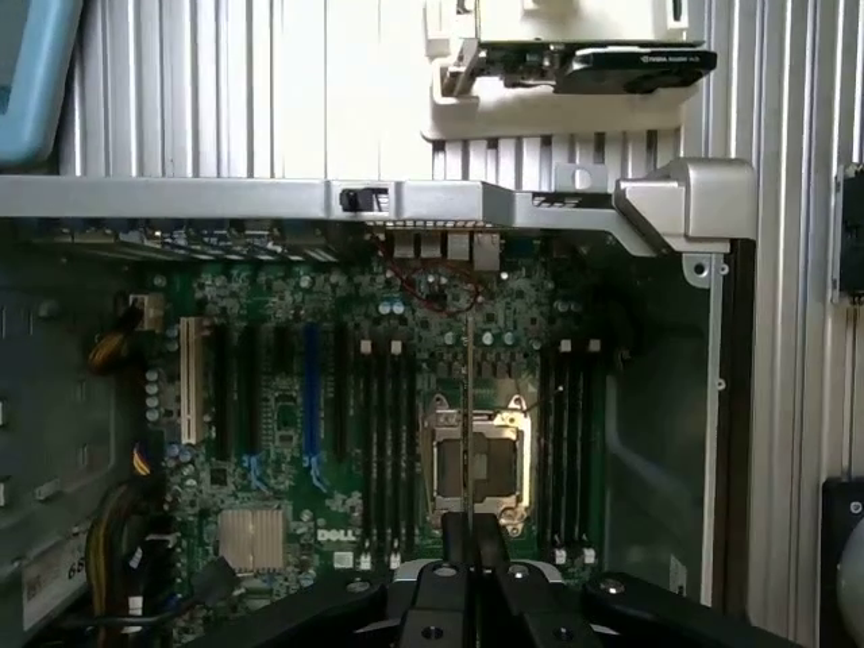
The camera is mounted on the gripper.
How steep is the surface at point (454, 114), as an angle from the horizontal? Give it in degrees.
84

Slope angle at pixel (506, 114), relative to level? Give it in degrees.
48

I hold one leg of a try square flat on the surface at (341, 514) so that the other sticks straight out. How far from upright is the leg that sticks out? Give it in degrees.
1

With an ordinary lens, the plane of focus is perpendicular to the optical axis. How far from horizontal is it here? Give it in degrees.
3

